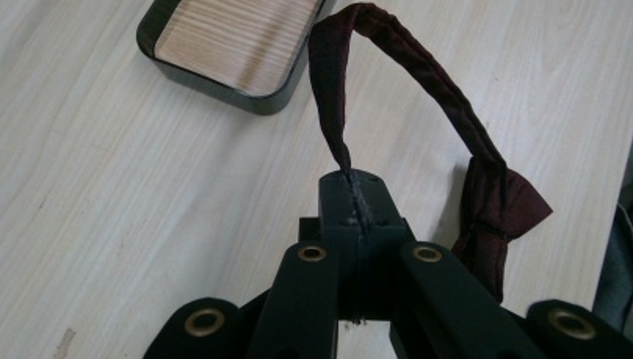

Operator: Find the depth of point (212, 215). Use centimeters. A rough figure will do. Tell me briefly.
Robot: I'd estimate 22 cm.
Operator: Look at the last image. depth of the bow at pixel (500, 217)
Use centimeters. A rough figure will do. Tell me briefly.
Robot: It's roughly 21 cm from the lens.
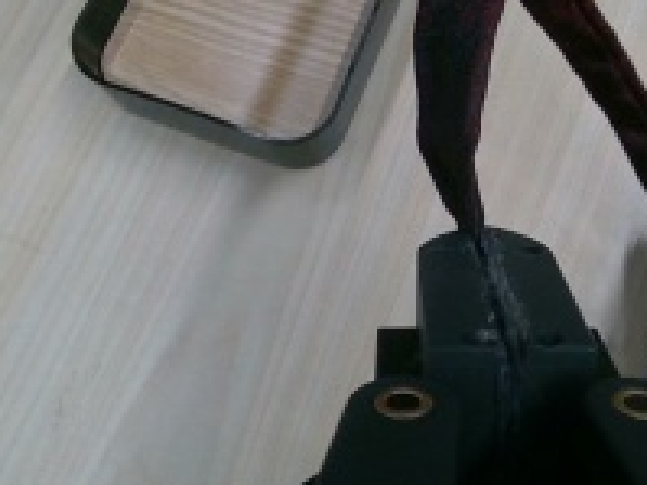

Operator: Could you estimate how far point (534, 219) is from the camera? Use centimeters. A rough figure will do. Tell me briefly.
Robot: The camera is 26 cm from point (534, 219).
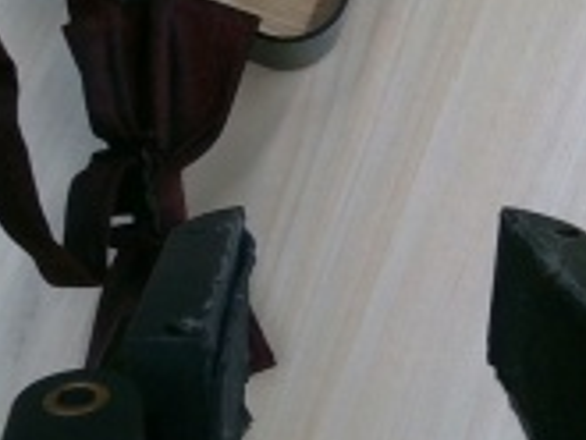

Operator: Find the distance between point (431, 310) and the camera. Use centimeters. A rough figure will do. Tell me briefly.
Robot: It's about 25 cm away.
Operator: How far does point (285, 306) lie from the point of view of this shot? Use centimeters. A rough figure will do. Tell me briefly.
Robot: I'd estimate 25 cm.
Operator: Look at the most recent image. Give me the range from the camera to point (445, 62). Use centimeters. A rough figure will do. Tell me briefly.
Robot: 26 cm from the camera.
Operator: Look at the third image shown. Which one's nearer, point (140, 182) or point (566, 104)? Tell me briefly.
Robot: Point (140, 182), I think.
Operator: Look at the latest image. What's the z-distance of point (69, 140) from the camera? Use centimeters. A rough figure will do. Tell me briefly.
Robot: 25 cm.
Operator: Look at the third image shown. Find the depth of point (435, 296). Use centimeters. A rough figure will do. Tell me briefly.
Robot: That's 25 cm.
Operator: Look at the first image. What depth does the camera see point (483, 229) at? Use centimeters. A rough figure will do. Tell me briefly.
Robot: About 21 cm.
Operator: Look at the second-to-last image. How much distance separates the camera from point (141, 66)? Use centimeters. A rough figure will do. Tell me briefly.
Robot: Estimated at 28 cm.
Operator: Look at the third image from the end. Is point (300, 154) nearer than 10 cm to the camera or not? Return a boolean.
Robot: false
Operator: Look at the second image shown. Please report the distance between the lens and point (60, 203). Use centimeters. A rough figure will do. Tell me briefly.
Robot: Roughly 28 cm.
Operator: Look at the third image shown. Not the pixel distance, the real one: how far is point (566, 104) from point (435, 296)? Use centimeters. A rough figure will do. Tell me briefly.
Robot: My estimate is 8 cm.
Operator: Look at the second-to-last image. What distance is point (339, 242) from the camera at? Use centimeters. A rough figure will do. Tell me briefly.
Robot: About 26 cm from the camera.
